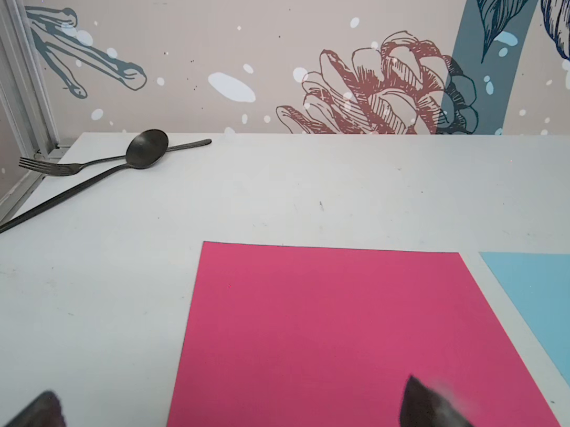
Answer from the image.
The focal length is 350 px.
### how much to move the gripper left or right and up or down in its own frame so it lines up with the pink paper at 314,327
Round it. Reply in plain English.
Aligning the claw with the pink paper at 314,327 in the tool frame takes 0.05 metres to the right and 0.09 metres down.

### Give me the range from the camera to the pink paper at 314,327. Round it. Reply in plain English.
The pink paper at 314,327 is at a depth of 0.24 metres.

